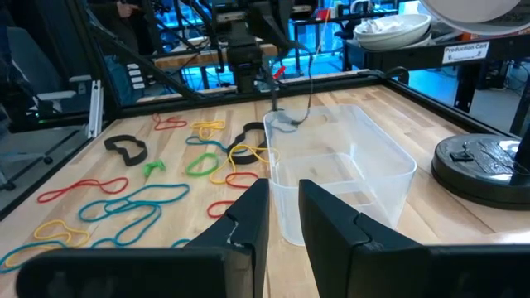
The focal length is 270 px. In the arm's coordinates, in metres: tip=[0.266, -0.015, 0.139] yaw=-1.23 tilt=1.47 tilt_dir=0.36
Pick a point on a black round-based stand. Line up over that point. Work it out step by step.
Black round-based stand: at (481, 161)
Spot straight below the gripper: below the image
Gap right in the image ≈ 0.233 m
Gap up in the image ≈ 0.192 m
Image right, in the arm's axes = (cos(yaw), sin(yaw)) = (cos(-1.23), sin(-1.23)) = (0.334, -0.942)
Image up, in the arm's axes = (-sin(yaw), cos(yaw)) = (0.942, 0.334)
Move = gap right × image right + gap up × image up = 0.233 × (0.334, -0.942) + 0.192 × (0.942, 0.334) = (0.259, -0.155) m
New position = tip + move = (0.266, -0.015) + (0.259, -0.155) = (0.525, -0.170) m
Distance to move = √(0.259² + (-0.155)²) = 0.302 m
Lined up already (within 0.02 m)? 0.302 ≥ 0.02, so no
